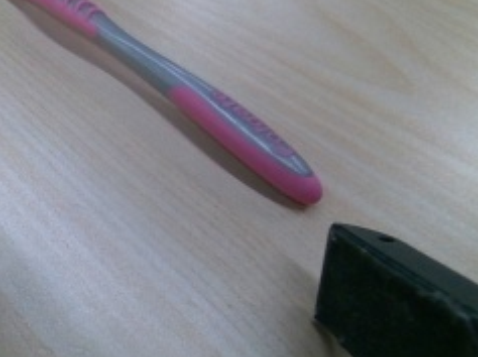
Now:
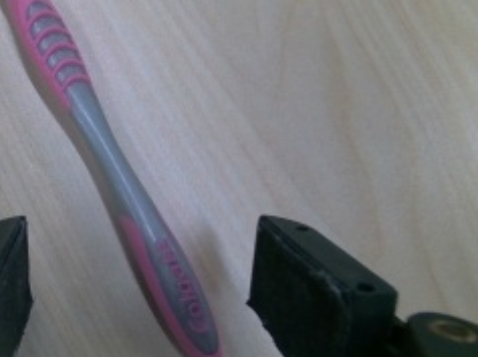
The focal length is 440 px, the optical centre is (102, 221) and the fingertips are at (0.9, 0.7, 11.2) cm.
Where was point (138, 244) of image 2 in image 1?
[190, 102]
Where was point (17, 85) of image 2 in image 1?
[44, 46]
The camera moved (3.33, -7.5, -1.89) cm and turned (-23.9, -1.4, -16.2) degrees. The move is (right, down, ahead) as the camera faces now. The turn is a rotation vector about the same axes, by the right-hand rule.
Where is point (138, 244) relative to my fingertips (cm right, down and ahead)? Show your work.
Same point in image 1: (190, 102)
Lens distortion: small
With the camera's turn undone = (190, 102) rotated by (23.9, 1.4, 16.2) degrees = (289, -92)
Shift in y = -92 − 244 = -336 px
Pixels from centre = -92 − 221 = -313 px
Depth = (focal length × move down − pixels from centre × move ahead) / shift = (440 × (-7.5) − (-313) × (-1.89)) / (-336) = (-3300 − 591.57) / (-336) = -3891.57 / (-336) = 11.6 cm
Right of the camera = (x − centre x) × depth / focal length = (138 − 102) × 11.6 / 440 = 0.9 cm
Down from the camera = (y − centre y) × depth / focal length = (244 − 221) × 11.6 / 440 = 0.6 cm
From the fingertips = (right, down, depth) − fingertips = (0.9, 0.6, 11.6) − (0.9, 0.7, 11.2) = (0.0, -0.1, 0.4) cm
Is that point where the fingertips would close? yes
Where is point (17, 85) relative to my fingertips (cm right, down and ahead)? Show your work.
Same point in image 1: (44, 46)
Lens distortion: small
With the camera's turn undone = (44, 46) rotated by (23.9, 1.4, 16.2) degrees = (137, -237)
Shift in y = -237 − 85 = -322 px
Pixels from centre = -237 − 221 = -458 px
Depth = (focal length × move down − pixels from centre × move ahead) / shift = (440 × (-7.5) − (-458) × (-1.89)) / (-322) = (-3300 − 865.62) / (-322) = -4165.62 / (-322) = 12.9 cm
Right of the camera = (x − centre x) × depth / focal length = (17 − 102) × 12.9 / 440 = -2.5 cm
Down from the camera = (y − centre y) × depth / focal length = (85 − 221) × 12.9 / 440 = -4.0 cm
From the fingertips = (right, down, depth) − fingertips = (-2.5, -4.0, 12.9) − (0.9, 0.7, 11.2) = (-3.4, -4.7, 1.7) cm
Is that point where the fingertips would close? no
